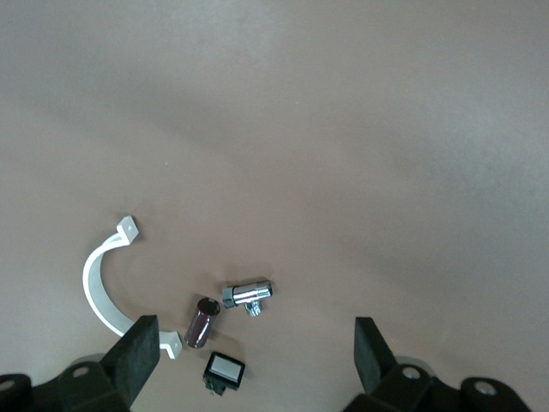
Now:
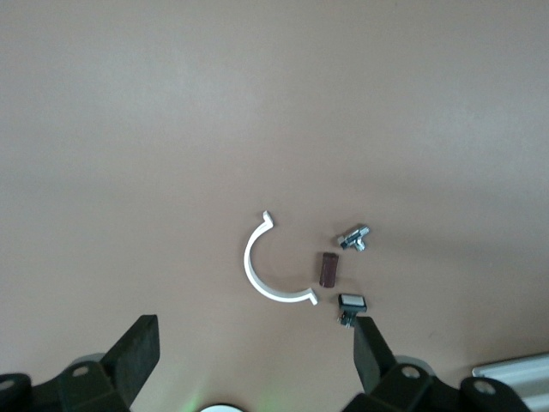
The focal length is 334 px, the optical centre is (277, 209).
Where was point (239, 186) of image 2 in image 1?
[96, 166]
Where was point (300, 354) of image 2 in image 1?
[149, 396]
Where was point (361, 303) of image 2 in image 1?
[235, 377]
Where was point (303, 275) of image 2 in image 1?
[169, 314]
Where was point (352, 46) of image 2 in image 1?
out of view
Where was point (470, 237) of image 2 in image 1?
[414, 344]
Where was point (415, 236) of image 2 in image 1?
[338, 318]
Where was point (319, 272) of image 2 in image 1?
[192, 317]
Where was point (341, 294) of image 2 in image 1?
[215, 354]
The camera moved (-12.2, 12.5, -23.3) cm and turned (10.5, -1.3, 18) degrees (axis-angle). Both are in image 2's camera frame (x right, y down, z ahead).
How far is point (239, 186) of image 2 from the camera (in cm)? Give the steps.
Same point in image 1: (96, 166)
Lens distortion: small
Without the rotation = (96, 166) rotated by (-10.5, 1.3, -18) degrees = (109, 283)
Disparity in x = 109 − 239 = -130 px
Pixels from centre = 109 − 277 = -168 px
Depth = (focal length × move right − pixels from centre × move ahead) / disparity = (334 × (-12.2) − (-168) × (-23.3)) / (-130) = (-4074.8 − 3914.4) / (-130) = -7989.2 / (-130) = 61.5 cm
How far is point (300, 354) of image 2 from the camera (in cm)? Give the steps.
Same point in image 1: (149, 396)
Lens distortion: small
Without the rotation = (149, 396) rotated by (-10.5, 1.3, -18) degrees = (223, 520)
Disparity in y = 520 − 354 = 166 px
Pixels from centre = 520 − 209 = 311 px
Depth = (focal length × move down − pixels from centre × move ahead) / disparity = (334 × 12.5 − 311 × (-23.3)) / 166 = (4175 − (-7246.3)) / 166 = 11421.3 / 166 = 68.8 cm
